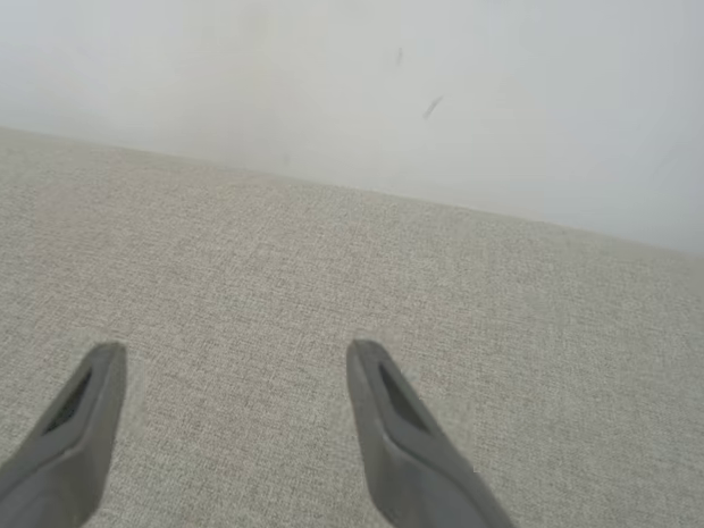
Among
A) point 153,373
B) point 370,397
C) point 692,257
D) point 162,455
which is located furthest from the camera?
point 692,257

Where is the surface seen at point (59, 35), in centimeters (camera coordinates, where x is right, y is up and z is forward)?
(-26.5, 21.0, 48.0)

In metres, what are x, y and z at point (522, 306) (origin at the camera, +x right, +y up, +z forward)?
(0.075, -0.019, 0.267)

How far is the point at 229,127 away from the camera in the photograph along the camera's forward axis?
1.650 feet

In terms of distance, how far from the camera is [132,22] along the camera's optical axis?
46.0cm

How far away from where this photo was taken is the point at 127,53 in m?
0.478

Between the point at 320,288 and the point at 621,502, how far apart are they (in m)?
0.137

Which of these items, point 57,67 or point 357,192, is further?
point 57,67

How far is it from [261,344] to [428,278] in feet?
0.303

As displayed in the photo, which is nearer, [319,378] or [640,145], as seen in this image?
[319,378]

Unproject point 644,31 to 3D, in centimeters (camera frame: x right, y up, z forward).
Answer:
(18.7, 15.1, 40.3)

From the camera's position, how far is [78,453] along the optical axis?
73 mm

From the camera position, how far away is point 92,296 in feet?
0.749

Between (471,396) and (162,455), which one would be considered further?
(471,396)

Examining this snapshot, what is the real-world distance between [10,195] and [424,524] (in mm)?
301

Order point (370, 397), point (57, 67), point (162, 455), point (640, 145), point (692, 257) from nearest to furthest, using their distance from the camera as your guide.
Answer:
point (370, 397), point (162, 455), point (692, 257), point (640, 145), point (57, 67)

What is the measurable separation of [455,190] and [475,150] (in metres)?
0.038

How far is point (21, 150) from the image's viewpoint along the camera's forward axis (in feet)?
1.108

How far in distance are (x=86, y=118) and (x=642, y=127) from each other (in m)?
0.475

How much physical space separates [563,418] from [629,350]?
56mm

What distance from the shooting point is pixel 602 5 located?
39.8 cm

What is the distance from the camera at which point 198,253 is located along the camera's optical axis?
0.264 metres

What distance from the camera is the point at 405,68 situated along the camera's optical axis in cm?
44.4
